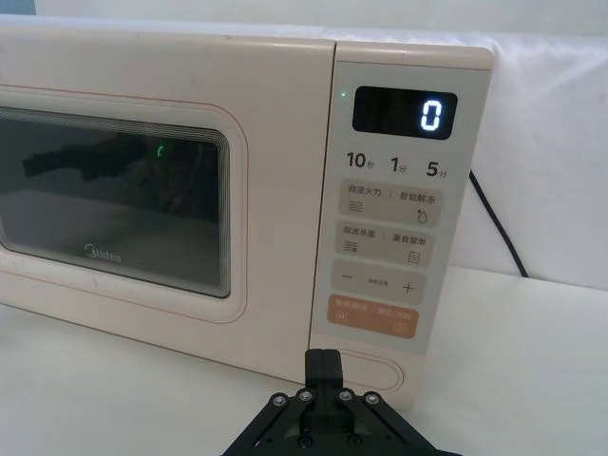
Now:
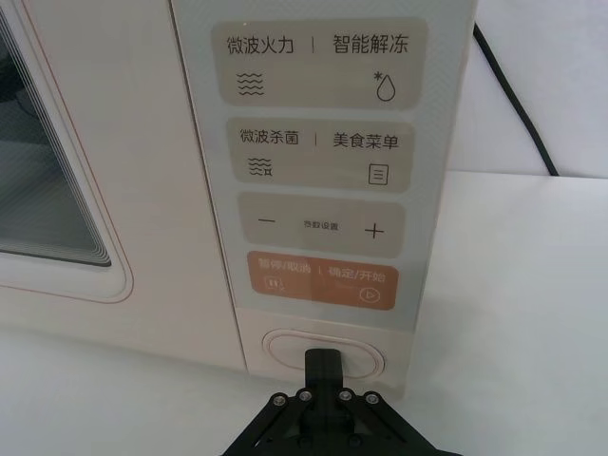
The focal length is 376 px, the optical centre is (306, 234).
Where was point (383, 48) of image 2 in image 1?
[423, 200]
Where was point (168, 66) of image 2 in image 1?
[314, 192]
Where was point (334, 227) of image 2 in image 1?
[386, 283]
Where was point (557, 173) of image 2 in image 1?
[527, 275]
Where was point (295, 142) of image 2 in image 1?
[373, 236]
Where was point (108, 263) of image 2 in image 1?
[226, 296]
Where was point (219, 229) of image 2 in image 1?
[316, 279]
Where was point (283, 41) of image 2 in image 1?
[376, 190]
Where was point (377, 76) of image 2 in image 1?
[419, 211]
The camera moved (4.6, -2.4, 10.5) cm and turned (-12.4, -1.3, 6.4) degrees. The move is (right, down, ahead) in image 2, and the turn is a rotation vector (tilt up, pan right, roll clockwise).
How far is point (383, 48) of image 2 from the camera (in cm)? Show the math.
In image 1: (423, 200)
Lens distortion: small
Without the rotation = (423, 200) rotated by (12.4, 1.3, -6.4) degrees = (429, 100)
Parallax in y = 100 - 48 = 52 px
Pixels from centre = 100 - 234 = -134 px
Depth = (focal length * move down - pixels from centre * move ahead) / parallax = (376 * (-2.4) - (-134) * 10.5) / 52 = (-902.4 - (-1407)) / 52 = 504.6 / 52 = 9.7 cm
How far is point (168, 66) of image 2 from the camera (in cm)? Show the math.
In image 1: (314, 192)
Lens distortion: small
Without the rotation = (314, 192) rotated by (12.4, 1.3, -6.4) degrees = (313, 105)
Parallax in x = 313 - 168 = 145 px
Pixels from centre = 313 - 306 = 7 px
Depth = (focal length * move right - pixels from centre * move ahead) / parallax = (376 * 4.6 - 7 * 10.5) / 145 = (1729.6 - 73.5) / 145 = 1656.1 / 145 = 11.4 cm
